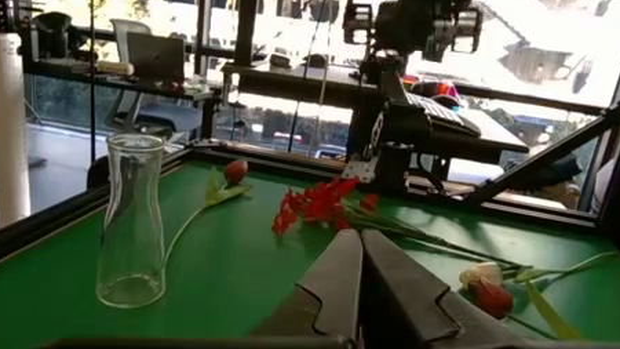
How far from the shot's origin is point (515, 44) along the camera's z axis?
330.3 cm

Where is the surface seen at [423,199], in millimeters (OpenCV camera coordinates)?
(199, 43, 777)

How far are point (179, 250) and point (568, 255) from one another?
54.6cm

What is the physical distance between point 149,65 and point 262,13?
1.542 metres

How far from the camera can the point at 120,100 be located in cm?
319.5

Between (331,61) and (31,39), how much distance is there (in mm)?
1691

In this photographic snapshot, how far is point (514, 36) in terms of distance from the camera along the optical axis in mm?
3288

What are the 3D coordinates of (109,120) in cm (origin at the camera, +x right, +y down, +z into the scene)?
(-148.2, -39.8, 332.0)

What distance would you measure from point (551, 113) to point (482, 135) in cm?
267.0

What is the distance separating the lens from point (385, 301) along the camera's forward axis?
0.076 metres

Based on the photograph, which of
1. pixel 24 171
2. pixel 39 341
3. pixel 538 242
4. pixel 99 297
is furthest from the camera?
pixel 24 171

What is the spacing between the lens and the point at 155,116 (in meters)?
3.256

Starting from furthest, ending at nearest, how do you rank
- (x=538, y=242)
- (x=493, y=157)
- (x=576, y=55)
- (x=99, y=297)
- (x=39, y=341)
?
(x=576, y=55), (x=493, y=157), (x=538, y=242), (x=99, y=297), (x=39, y=341)

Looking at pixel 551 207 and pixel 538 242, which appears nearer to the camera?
pixel 538 242

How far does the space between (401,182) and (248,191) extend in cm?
26.4

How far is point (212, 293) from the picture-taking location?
0.445 meters

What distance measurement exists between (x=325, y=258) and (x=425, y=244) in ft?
1.855

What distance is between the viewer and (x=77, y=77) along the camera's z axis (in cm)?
219.2

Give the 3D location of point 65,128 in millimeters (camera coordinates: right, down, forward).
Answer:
(-2070, -386, 3801)

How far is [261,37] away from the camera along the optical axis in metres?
1.233

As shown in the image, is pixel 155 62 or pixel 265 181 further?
pixel 155 62

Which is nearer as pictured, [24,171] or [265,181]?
[265,181]

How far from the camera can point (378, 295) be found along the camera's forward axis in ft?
0.262
